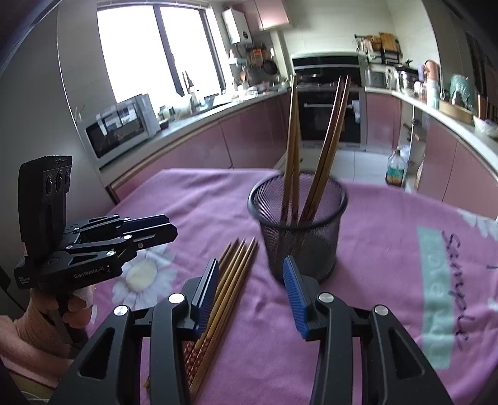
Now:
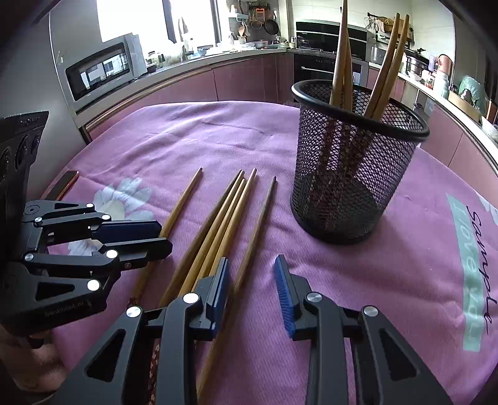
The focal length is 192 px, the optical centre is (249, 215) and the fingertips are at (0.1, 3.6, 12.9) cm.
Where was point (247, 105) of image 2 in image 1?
[243, 174]
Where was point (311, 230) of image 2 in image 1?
[278, 280]
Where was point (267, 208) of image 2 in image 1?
[249, 265]
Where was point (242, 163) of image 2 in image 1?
[238, 231]
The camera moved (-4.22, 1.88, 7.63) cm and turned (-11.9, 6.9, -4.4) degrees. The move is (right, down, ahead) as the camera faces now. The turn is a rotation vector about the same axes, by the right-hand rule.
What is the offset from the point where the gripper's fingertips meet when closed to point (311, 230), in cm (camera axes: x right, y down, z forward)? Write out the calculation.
Same point in image 1: (278, 280)
Lens distortion: small
Corrected for the turn = (278, 280) rotated by (11.9, -6.9, 4.4) degrees = (251, 239)
Disparity in x = 251 - 311 = -60 px
Pixels from centre = 251 - 249 = 2 px
Depth = (focal length · move right - pixels from centre · move ahead) / disparity = (192 · (-4.22) - 2 · 7.63) / (-60) = (-810.24 - 15.26) / (-60) = -825.5 / (-60) = 13.8 cm
Right of the camera = (x - centre x) · depth / focal length = (311 - 249) · 13.8 / 192 = 4.5 cm
Down from the camera = (y - centre y) · depth / focal length = (230 - 215) · 13.8 / 192 = 1.1 cm
Offset = (right, down, depth) - fingertips = (4.5, 1.1, 13.8) - (0.1, 3.6, 12.9) = (4.4, -2.5, 0.9) cm
Between the fingers? no
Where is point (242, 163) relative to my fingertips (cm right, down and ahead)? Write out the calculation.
Same point in image 1: (238, 231)
Lens distortion: small
Corrected for the turn = (238, 231) rotated by (11.9, -6.9, 4.4) degrees = (215, 189)
Disparity in x = 215 - 242 = -27 px
Pixels from centre = 215 - 249 = -34 px
Depth = (focal length · move right - pixels from centre · move ahead) / disparity = (192 · (-4.22) - (-34) · 7.63) / (-27) = (-810.24 - (-259.42)) / (-27) = -550.82 / (-27) = 20.4 cm
Right of the camera ≈ -0.8 cm
Down from the camera ≈ -5.7 cm
Offset = (right, down, depth) - fingertips = (-0.8, -5.7, 20.4) - (0.1, 3.6, 12.9) = (-0.9, -9.3, 7.5) cm
Between the fingers? no
